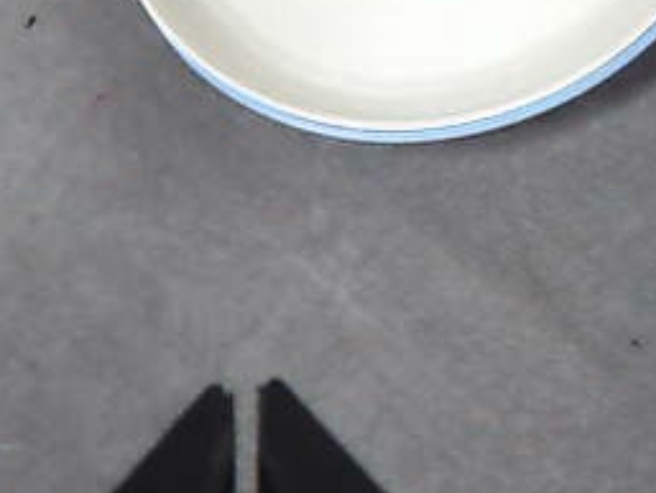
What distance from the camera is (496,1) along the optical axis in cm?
35.8

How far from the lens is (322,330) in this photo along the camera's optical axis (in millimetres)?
354

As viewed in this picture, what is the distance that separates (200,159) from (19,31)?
8.8 cm

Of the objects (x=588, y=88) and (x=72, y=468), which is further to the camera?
(x=72, y=468)

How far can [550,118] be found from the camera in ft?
1.159

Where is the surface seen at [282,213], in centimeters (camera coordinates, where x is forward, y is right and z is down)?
(36.6, -1.5, -1.1)

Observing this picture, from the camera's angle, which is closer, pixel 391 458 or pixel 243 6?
pixel 391 458

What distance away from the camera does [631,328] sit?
13.12 inches

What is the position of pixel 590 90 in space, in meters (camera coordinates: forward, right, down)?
(0.352, 0.079, -0.047)

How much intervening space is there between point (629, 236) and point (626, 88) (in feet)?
0.150

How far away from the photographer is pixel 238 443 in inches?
13.80

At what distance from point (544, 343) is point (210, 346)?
0.331ft

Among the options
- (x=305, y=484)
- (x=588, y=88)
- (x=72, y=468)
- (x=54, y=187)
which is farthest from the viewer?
(x=54, y=187)

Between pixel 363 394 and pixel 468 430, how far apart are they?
32mm

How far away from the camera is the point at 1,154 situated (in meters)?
0.393

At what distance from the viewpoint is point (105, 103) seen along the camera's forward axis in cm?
39.0

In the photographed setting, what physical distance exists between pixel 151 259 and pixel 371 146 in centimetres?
8.0

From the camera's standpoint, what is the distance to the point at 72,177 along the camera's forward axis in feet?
1.263

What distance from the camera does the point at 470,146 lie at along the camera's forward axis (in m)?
0.357

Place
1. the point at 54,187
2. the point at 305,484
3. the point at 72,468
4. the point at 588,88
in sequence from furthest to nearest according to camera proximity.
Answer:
the point at 54,187, the point at 72,468, the point at 588,88, the point at 305,484

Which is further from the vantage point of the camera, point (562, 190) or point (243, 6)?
point (243, 6)

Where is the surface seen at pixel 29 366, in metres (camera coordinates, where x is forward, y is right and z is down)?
(0.372, -0.097, 0.039)

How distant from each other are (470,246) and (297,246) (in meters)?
0.054
